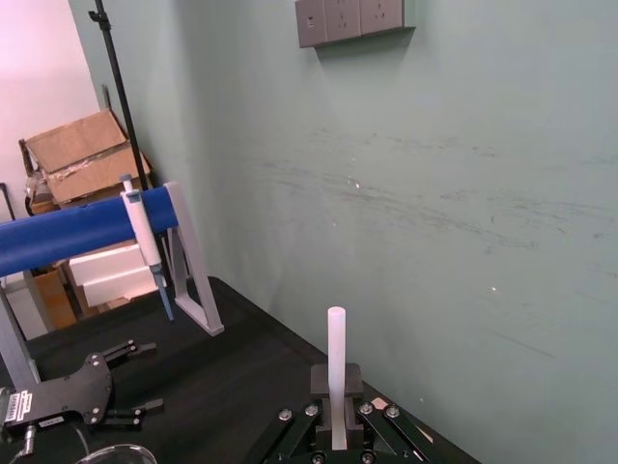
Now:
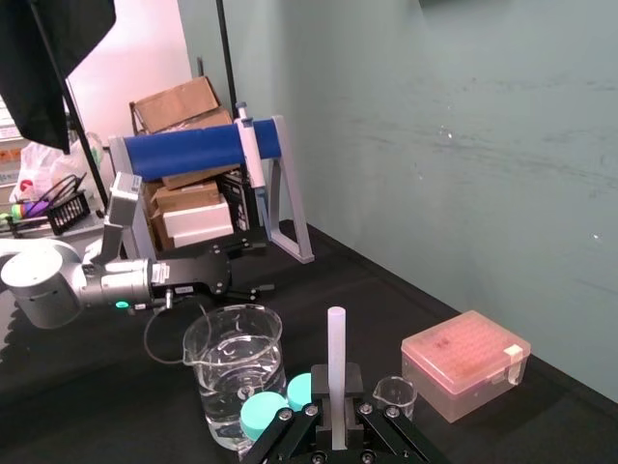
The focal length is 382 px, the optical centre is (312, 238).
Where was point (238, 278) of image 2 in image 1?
[138, 363]
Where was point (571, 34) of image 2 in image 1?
[455, 101]
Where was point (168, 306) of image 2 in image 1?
[27, 451]
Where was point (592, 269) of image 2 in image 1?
[494, 318]
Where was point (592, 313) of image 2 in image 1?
[497, 359]
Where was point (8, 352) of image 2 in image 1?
out of view
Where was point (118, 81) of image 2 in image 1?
[7, 111]
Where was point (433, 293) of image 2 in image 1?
[356, 336]
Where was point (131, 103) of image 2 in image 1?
[21, 141]
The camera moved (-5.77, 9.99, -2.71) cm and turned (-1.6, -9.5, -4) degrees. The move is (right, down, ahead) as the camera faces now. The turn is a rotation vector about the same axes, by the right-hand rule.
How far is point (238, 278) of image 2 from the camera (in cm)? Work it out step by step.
In image 1: (138, 363)
Lens distortion: small
With the camera's turn undone = (138, 363) rotated by (1.6, 9.5, 4) degrees = (204, 335)
Shift in y = 335 - 278 = 57 px
Pixels from centre = 335 - 238 = 97 px
Depth = (focal length * move down - pixels from centre * move ahead) / shift = (382 * 9.99 - 97 * (-2.71)) / 57 = (3816.18 - (-262.87)) / 57 = 4079.05 / 57 = 71.6 cm
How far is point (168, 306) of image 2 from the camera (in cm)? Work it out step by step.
In image 1: (27, 451)
Lens distortion: small
With the camera's turn undone = (27, 451) rotated by (1.6, 9.5, 4) degrees = (107, 401)
Shift in y = 401 - 306 = 95 px
Pixels from centre = 401 - 238 = 163 px
Depth = (focal length * move down - pixels from centre * move ahead) / shift = (382 * 9.99 - 163 * (-2.71)) / 95 = (3816.18 - (-441.73)) / 95 = 4257.91 / 95 = 44.8 cm
